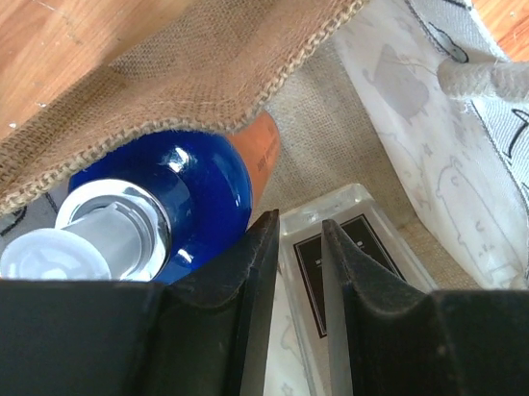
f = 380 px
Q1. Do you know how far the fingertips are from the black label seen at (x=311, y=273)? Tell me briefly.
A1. It's 7.8 cm.

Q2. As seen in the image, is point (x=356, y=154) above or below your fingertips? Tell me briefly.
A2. Point (x=356, y=154) appears above the fingertips in the image.

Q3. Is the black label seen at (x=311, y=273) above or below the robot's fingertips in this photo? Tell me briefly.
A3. In the photo, the black label seen at (x=311, y=273) is below the robot's fingertips.

